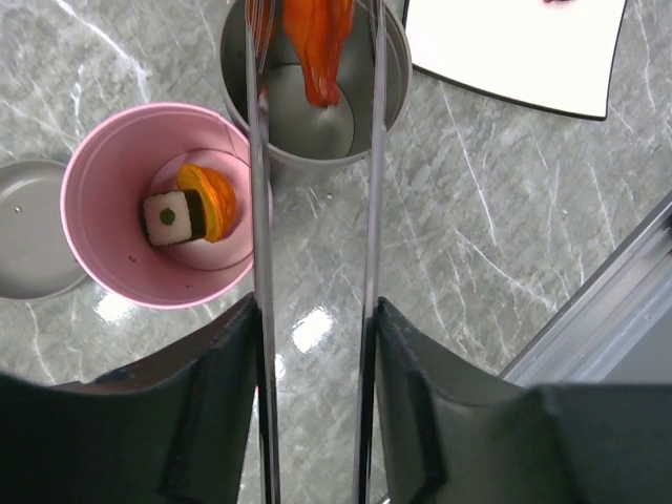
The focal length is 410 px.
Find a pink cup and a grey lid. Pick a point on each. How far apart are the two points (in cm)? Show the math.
Pink cup: at (127, 158), depth ≈ 25.8 cm
Grey lid: at (40, 268), depth ≈ 33.1 cm
Offset in the image plane ≈ 13.0 cm
Depth offset = 33.1 - 25.8 = 7.3 cm
Distance = √(offset in the image plane² + depth offset²) = √(13.0² + 7.3²) = 14.9 cm
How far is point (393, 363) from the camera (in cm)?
9.9
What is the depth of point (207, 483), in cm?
8.7
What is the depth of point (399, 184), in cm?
38.9
